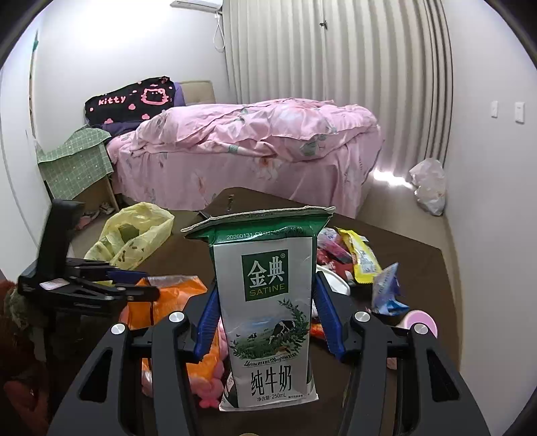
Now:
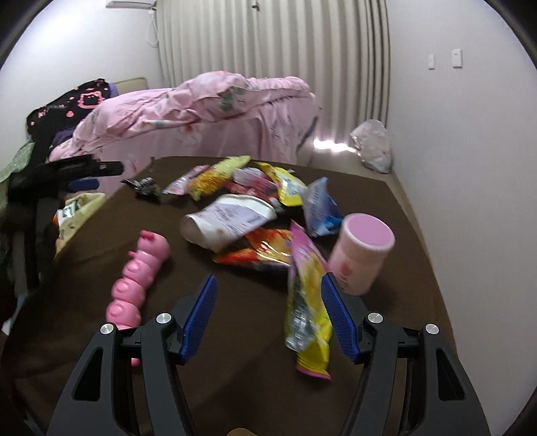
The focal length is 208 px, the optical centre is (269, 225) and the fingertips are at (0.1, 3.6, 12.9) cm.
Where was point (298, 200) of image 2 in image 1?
[370, 279]
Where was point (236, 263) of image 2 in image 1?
[313, 335]
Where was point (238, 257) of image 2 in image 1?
[315, 330]
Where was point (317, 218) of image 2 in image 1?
[382, 299]
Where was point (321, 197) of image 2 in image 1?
[389, 281]
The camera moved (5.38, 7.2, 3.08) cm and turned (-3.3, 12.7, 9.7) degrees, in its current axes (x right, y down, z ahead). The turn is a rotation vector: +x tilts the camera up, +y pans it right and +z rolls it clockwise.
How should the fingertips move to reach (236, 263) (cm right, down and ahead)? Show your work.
In image 1: (313, 335)
Lens distortion: too large to triangulate
Depth by eye ~ 20.2 cm
Right of the camera = (x - centre x) * depth / focal length = (236 - 269) * 20.2 / 208 = -3.2 cm
Down from the camera = (y - centre y) * depth / focal length = (263 - 225) * 20.2 / 208 = 3.7 cm
From the fingertips = (right, down, depth) - fingertips = (-3.2, 3.7, 20.2) - (0.1, 3.6, 12.9) = (-3.3, 0.1, 7.3) cm
Between the fingers? no
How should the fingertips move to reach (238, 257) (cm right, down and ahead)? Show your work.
In image 1: (315, 330)
Lens distortion: too large to triangulate
Depth by eye ~ 19.9 cm
Right of the camera = (x - centre x) * depth / focal length = (238 - 269) * 19.9 / 208 = -3.0 cm
Down from the camera = (y - centre y) * depth / focal length = (257 - 225) * 19.9 / 208 = 3.1 cm
From the fingertips = (right, down, depth) - fingertips = (-3.0, 3.1, 19.9) - (0.1, 3.6, 12.9) = (-3.1, -0.5, 7.0) cm
Between the fingers? no
